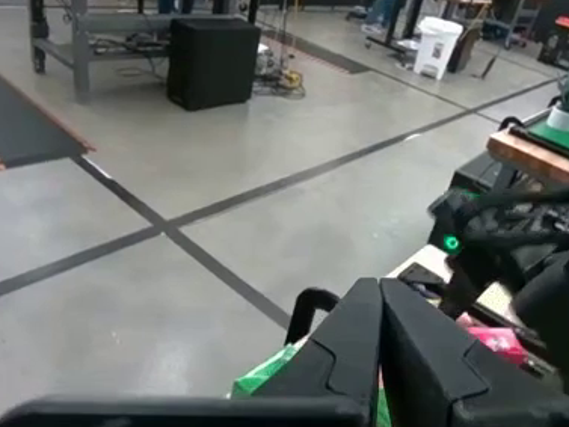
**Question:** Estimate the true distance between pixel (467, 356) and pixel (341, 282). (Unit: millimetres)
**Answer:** around 2149 millimetres

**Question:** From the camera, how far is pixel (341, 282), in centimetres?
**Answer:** around 218.1 centimetres

